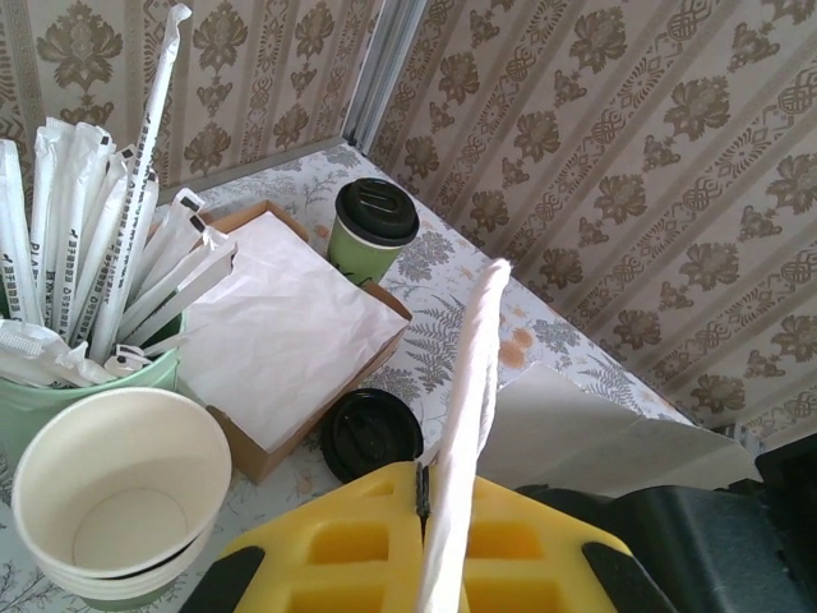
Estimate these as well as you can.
If this picture were rotated 90 degrees counterclockwise, which of the coffee cup or the loose black lid would be further left? Answer: The coffee cup
If you push the coffee cup sideways from its right side, as seen from the camera, does it move toward the gripper or away from the gripper? Answer: Away from the gripper
